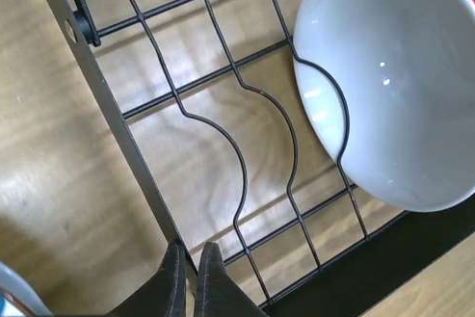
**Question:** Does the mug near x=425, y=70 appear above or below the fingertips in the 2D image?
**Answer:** above

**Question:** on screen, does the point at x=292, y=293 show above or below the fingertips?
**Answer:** below

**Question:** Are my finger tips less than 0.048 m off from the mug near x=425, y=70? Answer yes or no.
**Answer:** no

